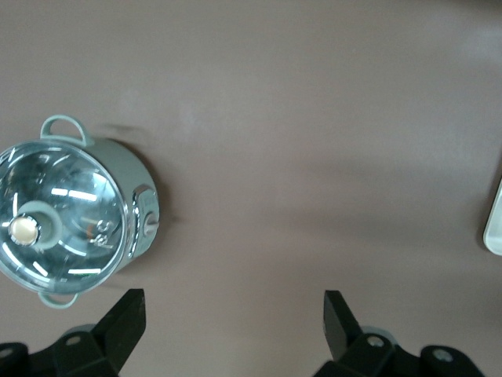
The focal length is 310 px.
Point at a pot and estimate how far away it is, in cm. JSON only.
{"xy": [79, 199], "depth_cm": 52.6}
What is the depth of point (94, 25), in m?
0.54
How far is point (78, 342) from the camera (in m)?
0.11
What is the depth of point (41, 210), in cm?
41.5
